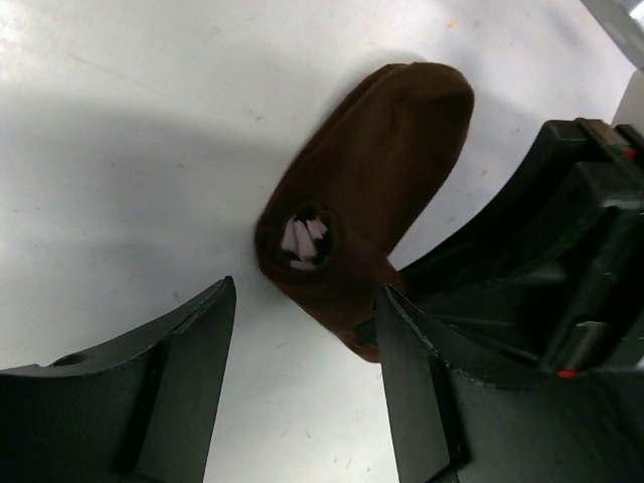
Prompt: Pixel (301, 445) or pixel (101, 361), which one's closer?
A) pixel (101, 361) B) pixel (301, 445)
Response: A

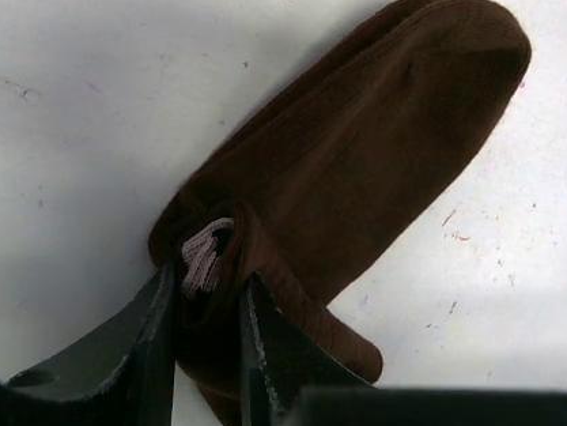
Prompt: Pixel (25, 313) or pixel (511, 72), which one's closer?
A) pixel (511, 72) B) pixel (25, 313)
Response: B

